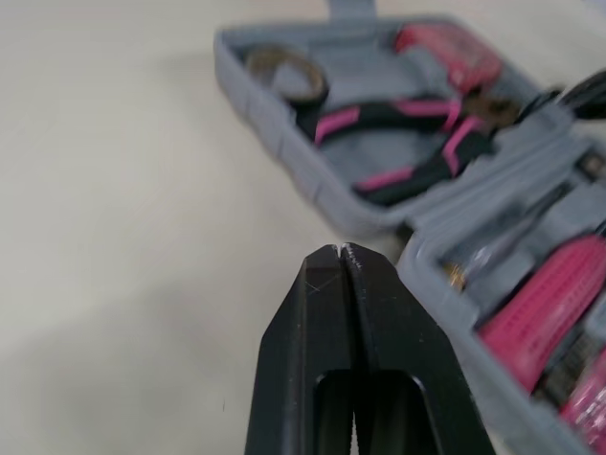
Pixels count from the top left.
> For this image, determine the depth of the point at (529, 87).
approx. 24.4 centimetres
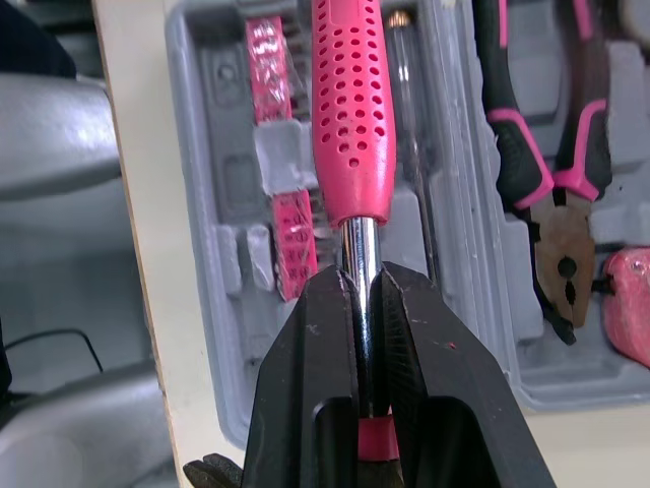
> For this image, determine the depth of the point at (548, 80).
approx. 17.8 centimetres
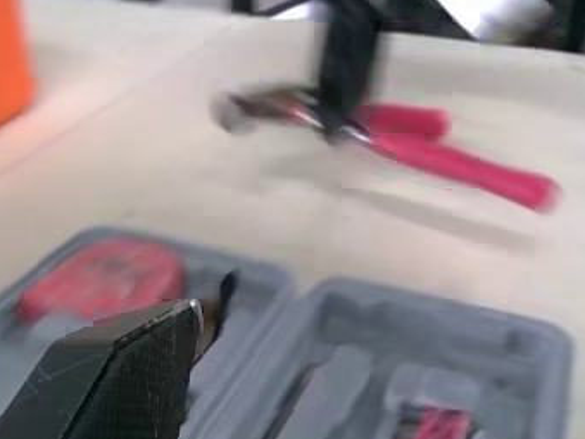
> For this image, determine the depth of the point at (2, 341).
approx. 30.0 centimetres
